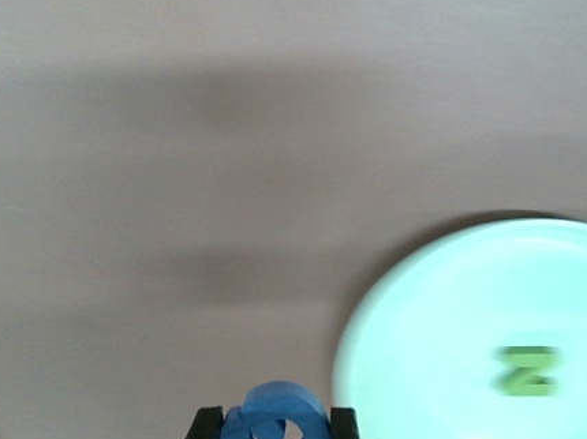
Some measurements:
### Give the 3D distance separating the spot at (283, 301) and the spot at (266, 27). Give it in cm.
15.1cm

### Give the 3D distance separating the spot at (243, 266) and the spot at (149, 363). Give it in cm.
9.3cm

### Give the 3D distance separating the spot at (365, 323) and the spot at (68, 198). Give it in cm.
18.2cm

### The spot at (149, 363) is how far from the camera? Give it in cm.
33.4cm

